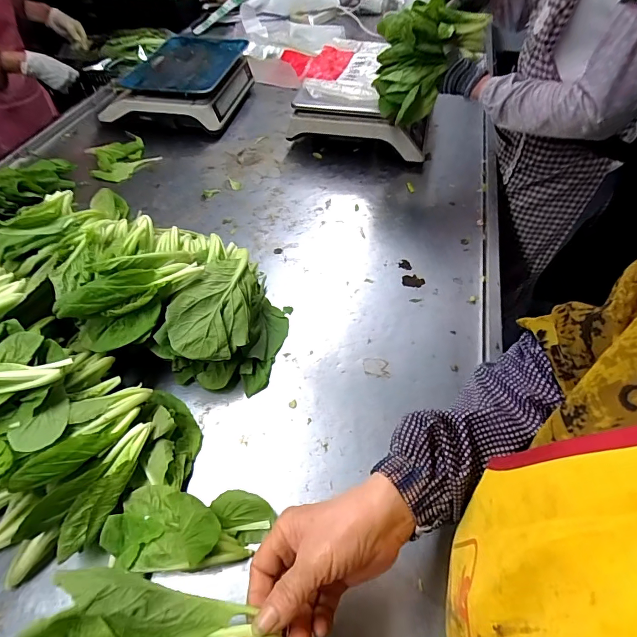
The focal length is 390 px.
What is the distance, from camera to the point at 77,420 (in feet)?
1.336

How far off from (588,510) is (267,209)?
28.05 inches

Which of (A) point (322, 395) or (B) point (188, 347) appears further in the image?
(A) point (322, 395)

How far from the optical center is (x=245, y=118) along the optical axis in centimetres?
103.3

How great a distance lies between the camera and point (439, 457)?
31.0 cm

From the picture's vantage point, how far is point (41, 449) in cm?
38.0

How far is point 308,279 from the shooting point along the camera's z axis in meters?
0.657

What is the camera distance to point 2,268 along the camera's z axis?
483mm

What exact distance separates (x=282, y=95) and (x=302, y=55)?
259 mm

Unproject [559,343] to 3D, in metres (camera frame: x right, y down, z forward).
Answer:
(0.191, 0.020, 0.311)

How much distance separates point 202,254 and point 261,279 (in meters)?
0.132

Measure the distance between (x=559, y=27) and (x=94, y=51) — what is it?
153.3 centimetres

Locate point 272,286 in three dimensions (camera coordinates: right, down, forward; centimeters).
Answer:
(-7.5, -5.2, 64.5)

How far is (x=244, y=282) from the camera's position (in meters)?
0.544

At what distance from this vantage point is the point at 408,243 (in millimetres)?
715

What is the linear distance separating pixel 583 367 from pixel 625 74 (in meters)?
0.514

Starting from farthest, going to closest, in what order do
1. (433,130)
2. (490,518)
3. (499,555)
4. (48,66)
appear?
(48,66) > (433,130) > (490,518) > (499,555)

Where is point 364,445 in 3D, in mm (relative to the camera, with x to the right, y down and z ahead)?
(56, 157, 482)

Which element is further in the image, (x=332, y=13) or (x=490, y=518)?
(x=332, y=13)

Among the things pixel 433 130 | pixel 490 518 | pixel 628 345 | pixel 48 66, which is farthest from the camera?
pixel 48 66

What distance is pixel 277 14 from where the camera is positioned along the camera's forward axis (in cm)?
150.5

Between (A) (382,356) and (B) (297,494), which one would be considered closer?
(B) (297,494)

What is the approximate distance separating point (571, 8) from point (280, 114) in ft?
2.163
